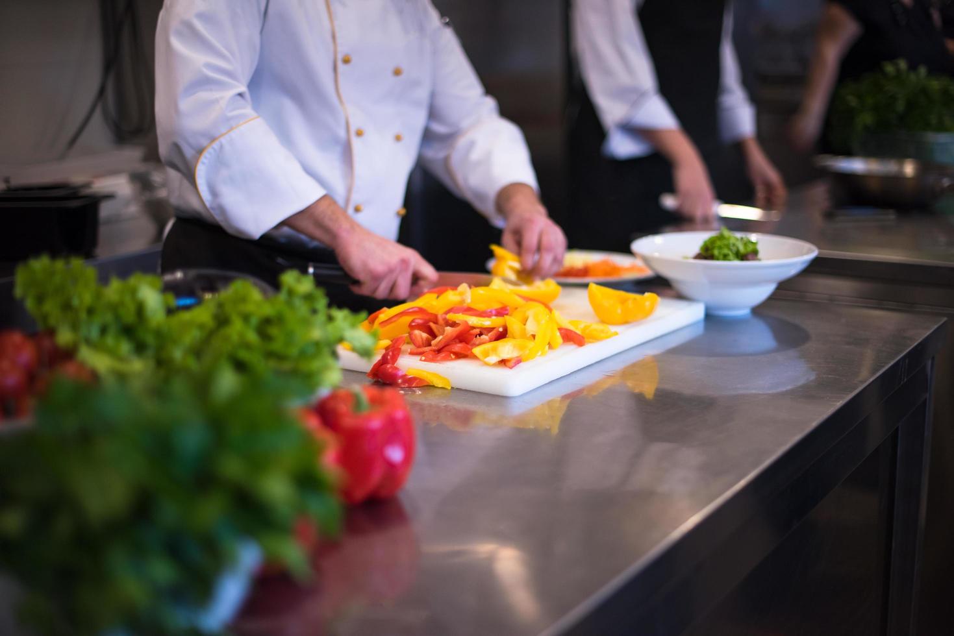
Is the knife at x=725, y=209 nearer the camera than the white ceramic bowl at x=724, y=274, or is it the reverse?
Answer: The white ceramic bowl.
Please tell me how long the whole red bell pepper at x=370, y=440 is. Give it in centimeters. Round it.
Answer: 9 centimeters.
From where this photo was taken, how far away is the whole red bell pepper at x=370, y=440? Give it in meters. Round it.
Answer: 1.16 meters.
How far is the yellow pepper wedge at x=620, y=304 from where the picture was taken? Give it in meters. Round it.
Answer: 1.65 meters.
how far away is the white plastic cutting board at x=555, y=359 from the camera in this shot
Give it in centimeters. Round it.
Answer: 151 centimeters.
